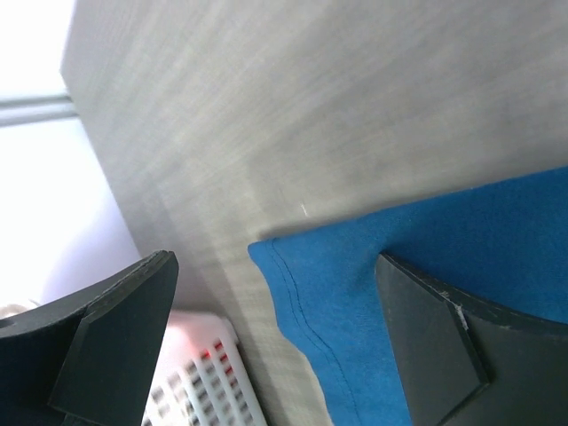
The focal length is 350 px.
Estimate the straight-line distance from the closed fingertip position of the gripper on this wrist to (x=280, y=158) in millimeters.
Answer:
55

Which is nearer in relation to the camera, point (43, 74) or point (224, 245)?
point (224, 245)

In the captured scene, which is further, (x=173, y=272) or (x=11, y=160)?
(x=11, y=160)

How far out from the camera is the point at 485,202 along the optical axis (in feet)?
0.363

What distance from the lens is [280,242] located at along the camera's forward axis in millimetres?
194

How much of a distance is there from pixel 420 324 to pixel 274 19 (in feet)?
0.441

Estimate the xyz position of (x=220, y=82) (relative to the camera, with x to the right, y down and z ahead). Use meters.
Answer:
(-0.035, -0.073, 0.191)

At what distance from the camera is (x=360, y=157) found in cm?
14.4

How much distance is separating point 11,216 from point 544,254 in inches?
18.54

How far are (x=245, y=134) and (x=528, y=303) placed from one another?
147 millimetres

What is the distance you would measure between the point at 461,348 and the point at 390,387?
0.342 ft

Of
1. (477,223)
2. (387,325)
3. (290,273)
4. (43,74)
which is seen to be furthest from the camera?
(43,74)

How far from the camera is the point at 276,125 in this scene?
0.172m

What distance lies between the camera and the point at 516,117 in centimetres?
10.1

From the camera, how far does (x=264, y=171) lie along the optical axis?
0.191m

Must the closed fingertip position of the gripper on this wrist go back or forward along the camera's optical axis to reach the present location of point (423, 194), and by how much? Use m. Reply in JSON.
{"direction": "back", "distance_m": 0.019}

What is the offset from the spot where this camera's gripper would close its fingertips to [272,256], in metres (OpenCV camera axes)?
(-0.004, 0.005, 0.052)

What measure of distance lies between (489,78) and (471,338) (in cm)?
7.6

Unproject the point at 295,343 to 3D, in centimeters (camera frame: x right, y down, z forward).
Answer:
(0.7, 8.0, 21.6)

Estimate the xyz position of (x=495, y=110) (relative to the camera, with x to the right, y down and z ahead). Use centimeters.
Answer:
(6.4, -3.2, 10.4)

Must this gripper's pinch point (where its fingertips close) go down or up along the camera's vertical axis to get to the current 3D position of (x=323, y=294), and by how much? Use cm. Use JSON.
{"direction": "down", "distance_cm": 2.3}

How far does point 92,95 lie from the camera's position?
329 mm

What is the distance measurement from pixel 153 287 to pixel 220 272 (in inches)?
5.83

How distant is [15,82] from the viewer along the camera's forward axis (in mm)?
369

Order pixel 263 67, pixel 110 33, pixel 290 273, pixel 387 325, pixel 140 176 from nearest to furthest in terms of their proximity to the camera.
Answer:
pixel 387 325
pixel 263 67
pixel 290 273
pixel 110 33
pixel 140 176

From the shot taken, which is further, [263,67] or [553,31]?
[263,67]

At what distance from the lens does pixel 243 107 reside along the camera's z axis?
7.28 inches
